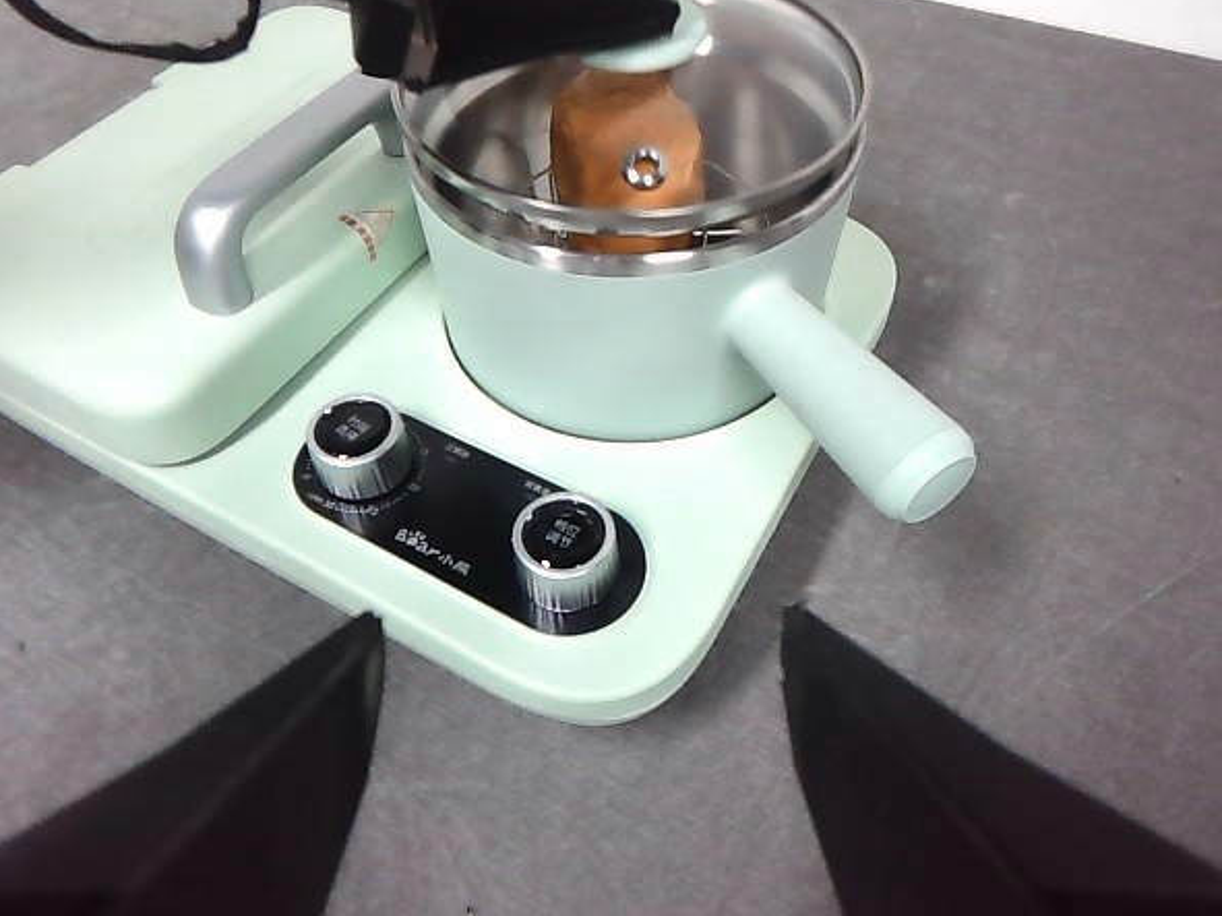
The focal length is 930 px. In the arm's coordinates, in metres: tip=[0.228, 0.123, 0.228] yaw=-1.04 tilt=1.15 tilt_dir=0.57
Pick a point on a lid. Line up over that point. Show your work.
Lid: pixel (774, 79)
Where the gripper would land: below the image
Gap right in the image ≈ 0.067 m
Gap up in the image ≈ 0.264 m
Image right, in the arm's axes = (cos(yaw), sin(yaw)) = (cos(-1.04), sin(-1.04)) = (0.506, -0.862)
Image up, in the arm's axes = (-sin(yaw), cos(yaw)) = (0.862, 0.506)
Move = gap right × image right + gap up × image up = 0.067 × (0.506, -0.862) + 0.264 × (0.862, 0.506) = (0.261, 0.076) m
Goal = tip + move = (0.228, 0.123) + (0.261, 0.076) = (0.489, 0.199) m
Length of the move = √(0.261² + 0.076²) = 0.272 m
Lined up before the move (within 0.02 m)? 0.272 ≥ 0.02, so no
